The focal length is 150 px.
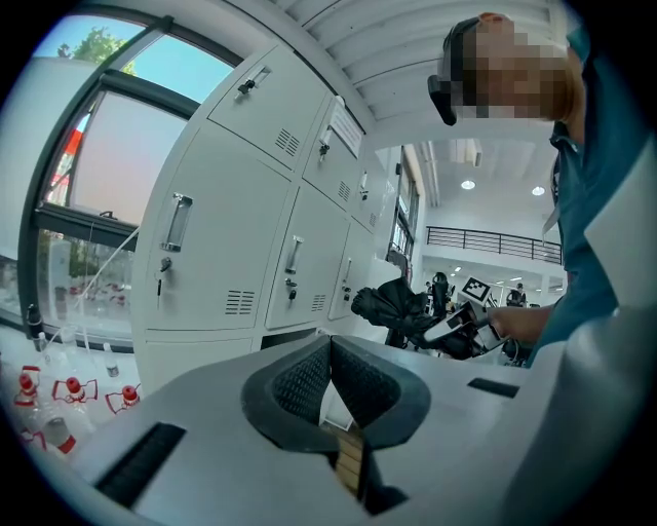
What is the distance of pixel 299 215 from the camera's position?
0.461 meters

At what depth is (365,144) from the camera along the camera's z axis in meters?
0.704

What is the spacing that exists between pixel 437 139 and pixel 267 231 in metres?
1.989

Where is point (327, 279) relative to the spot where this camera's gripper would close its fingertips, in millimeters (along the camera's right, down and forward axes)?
(-7, 23, 504)

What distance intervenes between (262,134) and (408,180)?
16.445 ft

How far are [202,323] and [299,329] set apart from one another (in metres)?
0.323

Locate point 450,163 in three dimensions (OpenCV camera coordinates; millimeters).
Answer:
(3869, -3072, 3664)

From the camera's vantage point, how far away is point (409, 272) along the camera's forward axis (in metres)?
2.575

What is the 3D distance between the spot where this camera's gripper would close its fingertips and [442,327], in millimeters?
273

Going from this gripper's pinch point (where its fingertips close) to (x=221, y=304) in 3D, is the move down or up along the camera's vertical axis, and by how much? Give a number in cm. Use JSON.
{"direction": "down", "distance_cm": 5.0}

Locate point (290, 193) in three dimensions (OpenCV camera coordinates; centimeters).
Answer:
(-11.0, -19.6, 42.4)

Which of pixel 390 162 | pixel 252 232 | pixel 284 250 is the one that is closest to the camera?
pixel 252 232

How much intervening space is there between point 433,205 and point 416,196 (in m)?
1.189

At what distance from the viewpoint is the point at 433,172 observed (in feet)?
13.068

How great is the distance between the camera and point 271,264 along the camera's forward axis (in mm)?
413

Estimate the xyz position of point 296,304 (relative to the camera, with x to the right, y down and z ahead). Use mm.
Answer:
(-105, 146, 498)

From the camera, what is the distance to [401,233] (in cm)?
392.6

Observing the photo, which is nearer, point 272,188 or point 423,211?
point 272,188

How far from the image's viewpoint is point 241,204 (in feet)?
1.073

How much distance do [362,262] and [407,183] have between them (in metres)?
4.444

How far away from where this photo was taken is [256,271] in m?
0.381

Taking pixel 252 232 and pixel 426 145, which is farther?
pixel 426 145

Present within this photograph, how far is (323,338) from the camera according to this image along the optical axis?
10.2 centimetres

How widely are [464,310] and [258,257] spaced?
1.612 ft

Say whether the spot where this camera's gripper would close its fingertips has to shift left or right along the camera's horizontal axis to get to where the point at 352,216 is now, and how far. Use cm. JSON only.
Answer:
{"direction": "right", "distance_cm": 10.6}

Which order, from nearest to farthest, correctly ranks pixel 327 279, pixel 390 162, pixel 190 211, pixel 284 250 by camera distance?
pixel 190 211, pixel 284 250, pixel 327 279, pixel 390 162

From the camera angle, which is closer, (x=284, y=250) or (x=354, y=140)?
(x=284, y=250)
